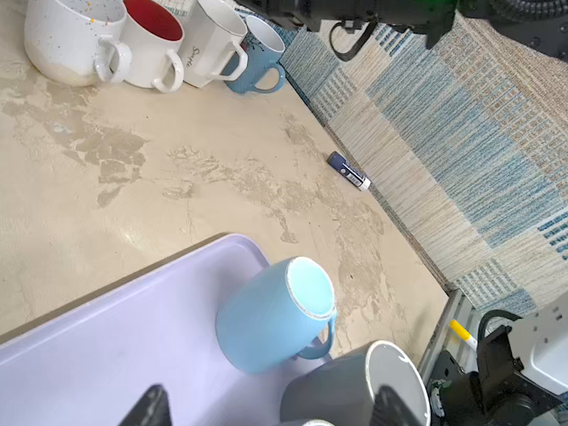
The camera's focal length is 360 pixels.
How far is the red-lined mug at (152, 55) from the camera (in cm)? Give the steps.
Real size ≈ 11.1 cm
Edges: (152, 87), (153, 1)
Apparent size = √((153 - 152)² + (87 - 1)²) = 86 px
Depth = focal length · real size / apparent size = 360 · 11.1 / 86 = 46.5 cm
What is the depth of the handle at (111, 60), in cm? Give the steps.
Real size ≈ 4.6 cm
Edges: (107, 82), (117, 39)
Apparent size = √((117 - 107)² + (82 - 39)²) = 44 px
Depth = focal length · real size / apparent size = 360 · 4.6 / 44 = 37.6 cm
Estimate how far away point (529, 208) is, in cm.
64.3
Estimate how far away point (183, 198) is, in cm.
43.2
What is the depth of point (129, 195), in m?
0.388
